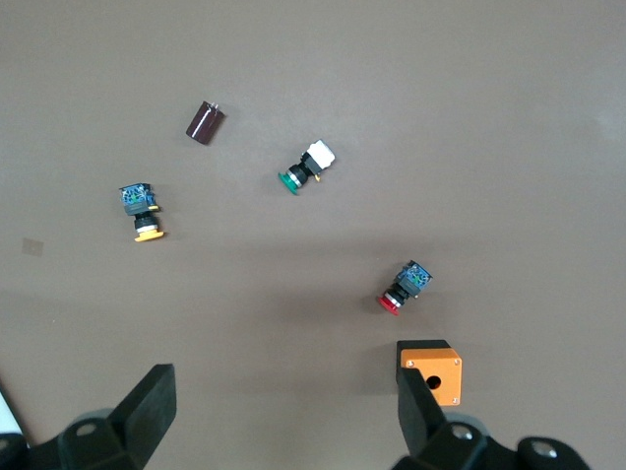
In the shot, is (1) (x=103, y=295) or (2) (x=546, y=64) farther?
(1) (x=103, y=295)

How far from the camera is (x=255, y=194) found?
1.795 feet

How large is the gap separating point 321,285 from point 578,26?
1.644 feet

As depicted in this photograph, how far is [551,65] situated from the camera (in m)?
0.517

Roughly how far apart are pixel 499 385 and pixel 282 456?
362 millimetres

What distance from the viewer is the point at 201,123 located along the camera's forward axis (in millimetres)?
508

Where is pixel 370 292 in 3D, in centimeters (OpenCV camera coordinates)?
(8.6, 8.5, 56.7)

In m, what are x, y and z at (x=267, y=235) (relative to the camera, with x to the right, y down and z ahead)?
(-0.066, 0.002, 0.556)

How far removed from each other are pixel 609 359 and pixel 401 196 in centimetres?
41.6

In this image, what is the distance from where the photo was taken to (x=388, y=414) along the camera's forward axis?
59.7 centimetres

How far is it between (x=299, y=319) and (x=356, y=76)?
35.9 cm

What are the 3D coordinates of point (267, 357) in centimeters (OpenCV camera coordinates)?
(-7.0, 18.8, 58.4)

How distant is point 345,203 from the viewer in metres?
0.548

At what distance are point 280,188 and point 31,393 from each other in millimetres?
510

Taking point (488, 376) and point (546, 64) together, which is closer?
point (546, 64)

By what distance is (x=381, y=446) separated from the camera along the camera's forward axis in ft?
1.984

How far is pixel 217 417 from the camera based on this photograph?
1.968 ft

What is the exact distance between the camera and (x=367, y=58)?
0.518m

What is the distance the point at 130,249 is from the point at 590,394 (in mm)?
742

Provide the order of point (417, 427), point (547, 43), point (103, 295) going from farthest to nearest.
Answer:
point (103, 295), point (547, 43), point (417, 427)

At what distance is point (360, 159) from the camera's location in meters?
0.538

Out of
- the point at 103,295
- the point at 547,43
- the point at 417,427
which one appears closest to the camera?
the point at 417,427

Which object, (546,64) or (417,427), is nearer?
(417,427)
